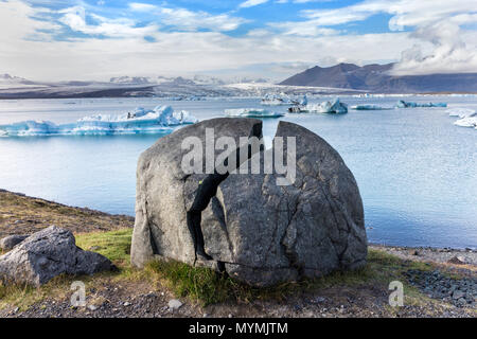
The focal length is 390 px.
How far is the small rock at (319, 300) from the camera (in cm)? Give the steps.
Opposite edges: (312, 300), (325, 299)
Real size: about 23.4 cm
Apparent size = sqrt((325 - 312)^2 + (300 - 299)^2) = 13 px
Depth = focal length * real size / apparent size = 390 * 23.4 / 13 = 702.0 cm
